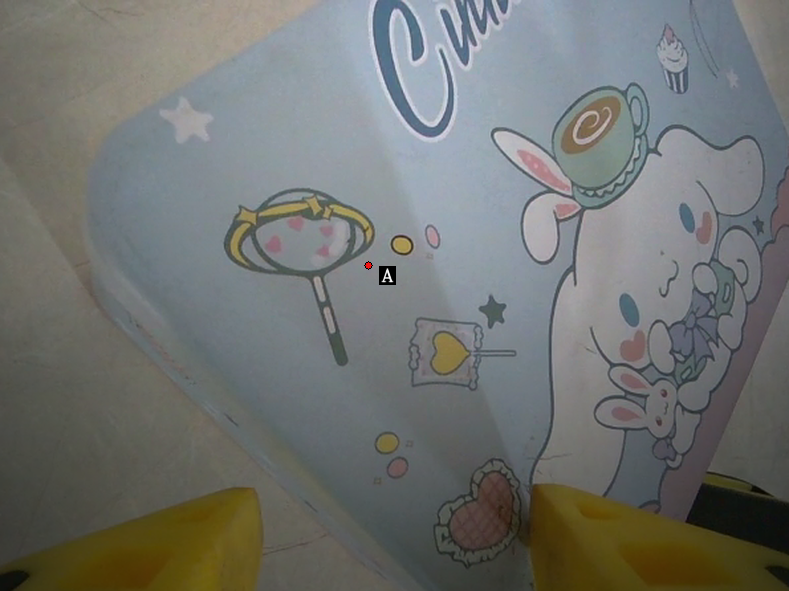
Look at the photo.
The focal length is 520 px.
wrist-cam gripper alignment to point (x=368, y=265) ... left by 0.4 centimeters, then up by 4.3 centimeters
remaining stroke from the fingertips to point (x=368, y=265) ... 1.3 centimeters
